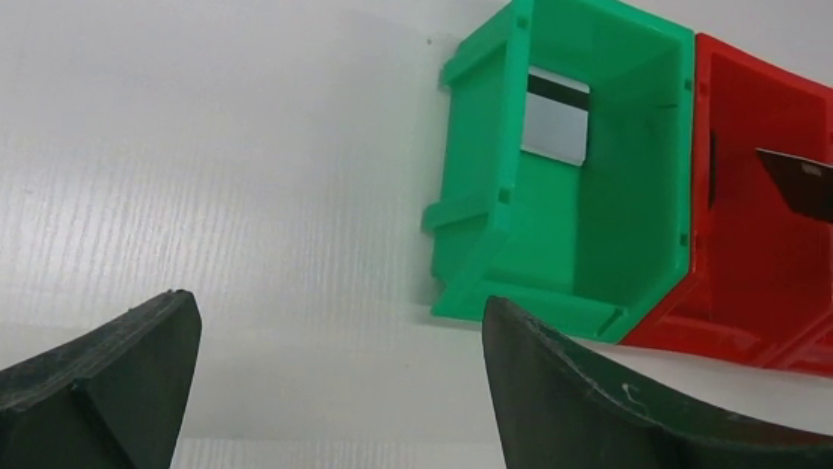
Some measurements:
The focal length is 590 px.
Counting only the direction the gripper points, the red bin near (x=750, y=303) is ahead of the jaw tips by 0.132m.
Aligning the TCP with the red bin near (x=750, y=303) requires a shift to the right.
